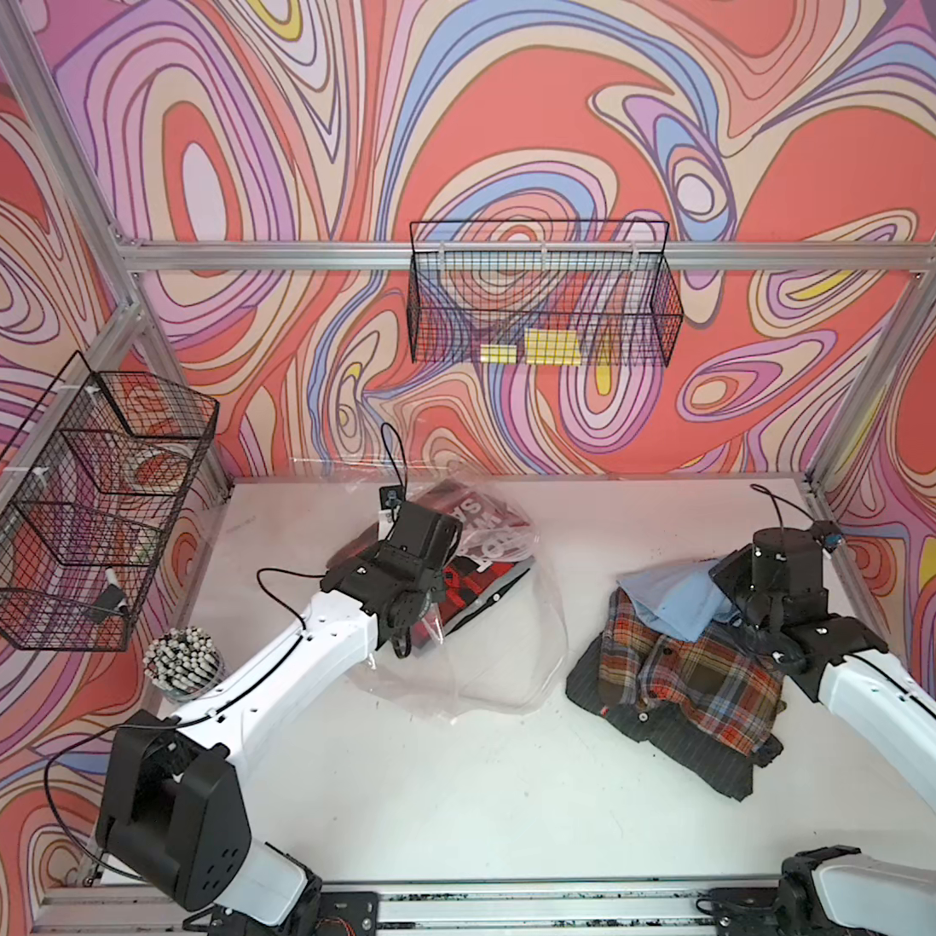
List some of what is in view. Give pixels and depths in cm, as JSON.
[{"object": "yellow sticky note blocks", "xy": [549, 347], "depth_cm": 84.0}]
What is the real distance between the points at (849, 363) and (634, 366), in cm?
37.0
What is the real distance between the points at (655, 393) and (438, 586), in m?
0.610
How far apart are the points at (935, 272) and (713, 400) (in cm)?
36.1
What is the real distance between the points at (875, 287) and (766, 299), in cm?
16.1
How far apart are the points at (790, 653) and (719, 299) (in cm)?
64.1
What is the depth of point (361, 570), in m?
0.600
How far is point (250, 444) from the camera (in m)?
1.207
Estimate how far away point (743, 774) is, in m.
0.835
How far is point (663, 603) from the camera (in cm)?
90.3
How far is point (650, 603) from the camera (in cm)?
92.6
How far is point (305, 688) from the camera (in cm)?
50.7
